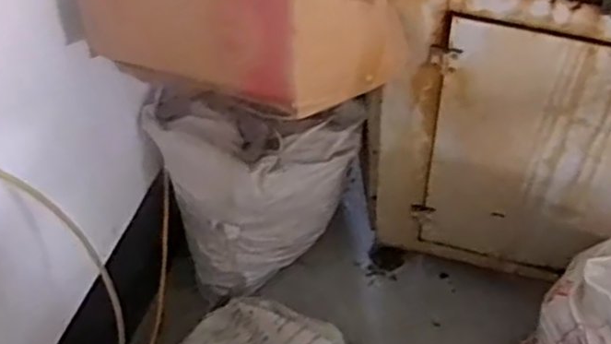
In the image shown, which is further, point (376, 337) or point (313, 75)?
point (376, 337)

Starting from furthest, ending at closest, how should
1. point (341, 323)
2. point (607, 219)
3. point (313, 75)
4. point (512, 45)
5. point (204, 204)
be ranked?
1. point (341, 323)
2. point (204, 204)
3. point (607, 219)
4. point (512, 45)
5. point (313, 75)

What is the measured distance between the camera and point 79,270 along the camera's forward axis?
1315 mm

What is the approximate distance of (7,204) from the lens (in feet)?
3.61

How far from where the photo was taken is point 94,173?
1.35 meters

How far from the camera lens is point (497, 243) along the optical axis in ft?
4.85

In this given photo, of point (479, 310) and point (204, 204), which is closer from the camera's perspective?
point (204, 204)

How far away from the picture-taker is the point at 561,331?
1138 mm

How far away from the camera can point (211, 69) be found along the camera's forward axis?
3.116 ft

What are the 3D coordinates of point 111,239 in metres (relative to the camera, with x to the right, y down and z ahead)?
(-0.380, 0.134, 1.409)

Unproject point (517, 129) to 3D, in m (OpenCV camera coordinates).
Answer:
(0.385, -0.077, 1.205)

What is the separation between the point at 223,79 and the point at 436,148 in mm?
524

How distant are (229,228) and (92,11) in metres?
0.55

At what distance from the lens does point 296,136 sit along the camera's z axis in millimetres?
1357

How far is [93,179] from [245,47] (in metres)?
0.58

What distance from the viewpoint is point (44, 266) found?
4.007 feet

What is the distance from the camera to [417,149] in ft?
4.33

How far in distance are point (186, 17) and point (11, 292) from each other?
53.8cm

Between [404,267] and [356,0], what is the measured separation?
97.2 cm

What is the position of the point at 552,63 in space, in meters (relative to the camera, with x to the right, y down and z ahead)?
(0.390, -0.171, 1.042)

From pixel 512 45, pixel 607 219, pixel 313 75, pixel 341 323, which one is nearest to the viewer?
pixel 313 75

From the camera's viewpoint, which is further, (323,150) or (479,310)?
(479,310)

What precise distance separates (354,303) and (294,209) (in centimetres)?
54.5
